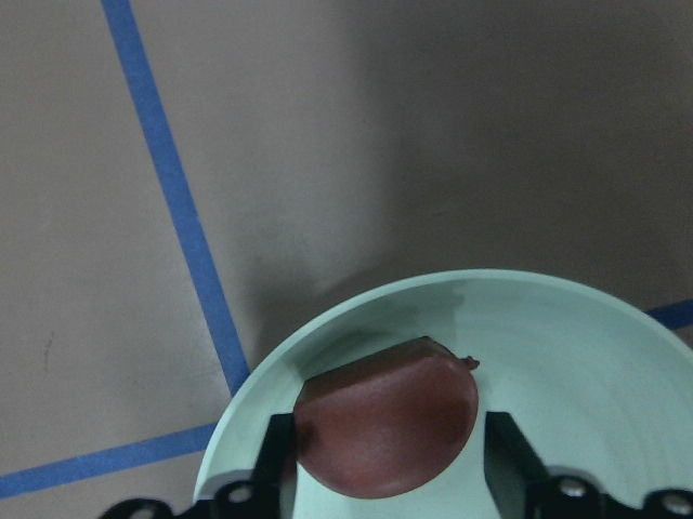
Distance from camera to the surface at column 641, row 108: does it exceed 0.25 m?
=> No
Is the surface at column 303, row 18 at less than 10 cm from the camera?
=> No
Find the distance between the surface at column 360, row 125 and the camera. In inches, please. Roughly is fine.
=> That's 7 in.
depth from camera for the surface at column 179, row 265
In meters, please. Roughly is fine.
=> Maybe 0.19 m.
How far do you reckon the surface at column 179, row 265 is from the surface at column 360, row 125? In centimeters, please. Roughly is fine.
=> It's about 9 cm.
